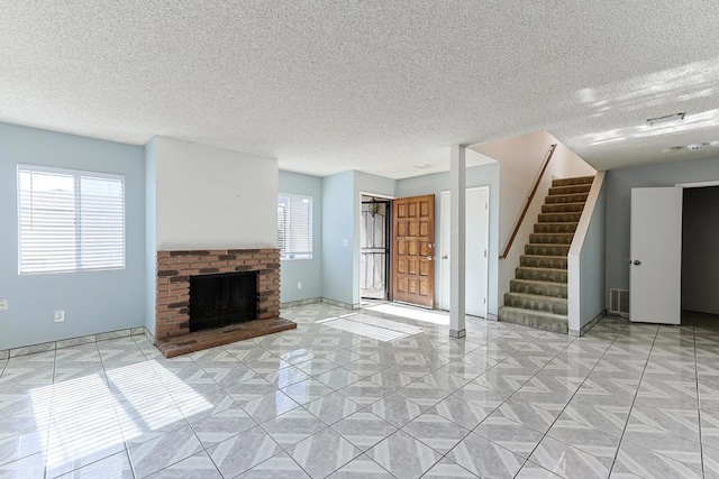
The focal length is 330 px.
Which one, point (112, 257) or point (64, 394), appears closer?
point (64, 394)

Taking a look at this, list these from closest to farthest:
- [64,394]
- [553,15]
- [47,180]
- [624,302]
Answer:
[553,15]
[64,394]
[47,180]
[624,302]

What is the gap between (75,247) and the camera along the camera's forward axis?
12.7ft

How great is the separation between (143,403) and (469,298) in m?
4.54

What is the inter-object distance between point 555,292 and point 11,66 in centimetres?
647

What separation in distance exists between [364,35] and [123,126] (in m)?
3.06

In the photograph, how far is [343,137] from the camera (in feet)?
13.0

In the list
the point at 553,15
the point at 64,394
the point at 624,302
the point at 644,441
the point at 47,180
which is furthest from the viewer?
the point at 624,302

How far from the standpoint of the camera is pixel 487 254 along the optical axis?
5273 mm

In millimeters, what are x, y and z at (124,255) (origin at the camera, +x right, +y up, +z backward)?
(-2991, -200, -4199)

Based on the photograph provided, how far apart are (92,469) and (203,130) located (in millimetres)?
3181

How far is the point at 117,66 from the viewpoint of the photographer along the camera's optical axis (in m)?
2.34

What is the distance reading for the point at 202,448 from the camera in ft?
6.66

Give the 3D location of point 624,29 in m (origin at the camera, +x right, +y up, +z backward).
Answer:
(1.51, 1.20, -1.88)

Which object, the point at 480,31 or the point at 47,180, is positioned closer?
the point at 480,31

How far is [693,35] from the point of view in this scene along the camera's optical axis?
193 cm

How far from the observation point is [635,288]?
16.5ft

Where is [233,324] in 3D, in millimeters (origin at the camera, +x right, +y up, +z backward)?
(-1753, -1184, -4582)

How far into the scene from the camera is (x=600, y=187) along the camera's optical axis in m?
5.40

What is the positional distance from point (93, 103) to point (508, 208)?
5473 mm

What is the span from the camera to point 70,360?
343 centimetres

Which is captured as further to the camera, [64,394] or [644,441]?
[64,394]

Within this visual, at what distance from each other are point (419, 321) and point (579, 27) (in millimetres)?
4112
